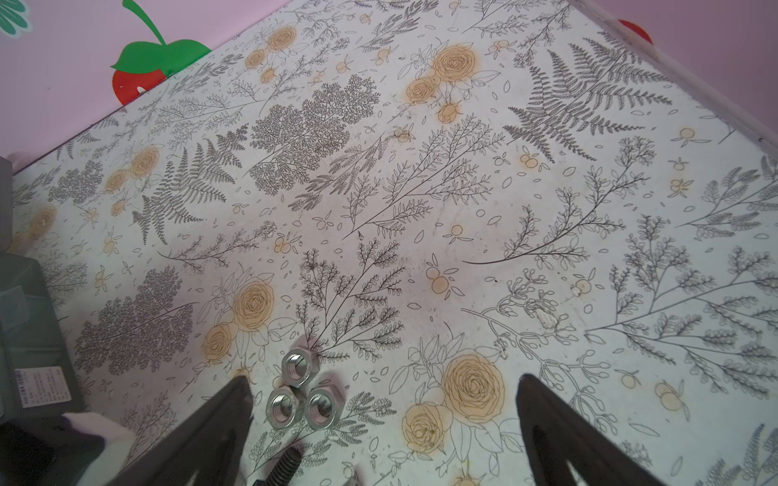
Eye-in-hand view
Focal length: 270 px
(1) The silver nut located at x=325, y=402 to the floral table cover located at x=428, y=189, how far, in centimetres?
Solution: It comes to 17.3 cm.
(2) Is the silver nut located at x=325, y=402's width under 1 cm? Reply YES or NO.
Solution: NO
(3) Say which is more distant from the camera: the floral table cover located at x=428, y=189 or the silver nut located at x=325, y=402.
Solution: the floral table cover
